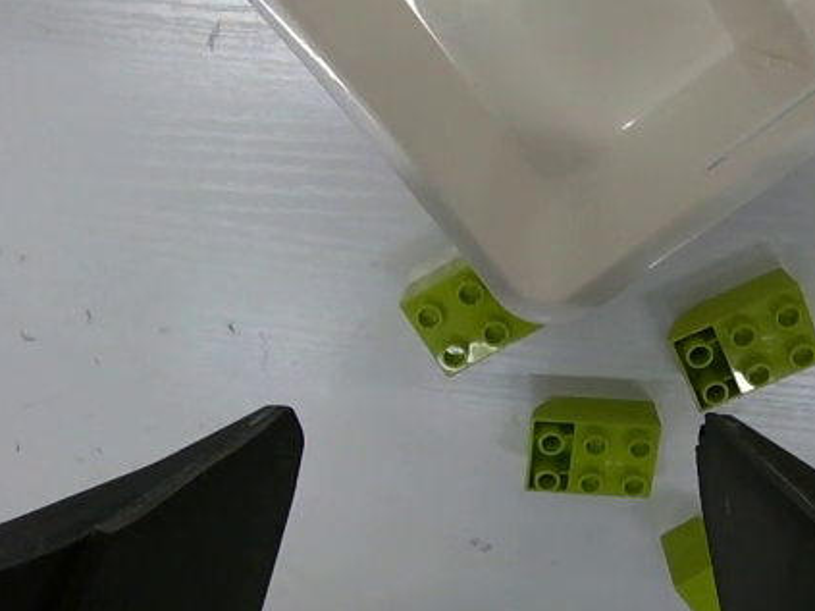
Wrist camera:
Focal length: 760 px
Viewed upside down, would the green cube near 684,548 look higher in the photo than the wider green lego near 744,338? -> Yes.
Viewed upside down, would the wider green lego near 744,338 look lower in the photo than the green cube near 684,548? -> Yes.
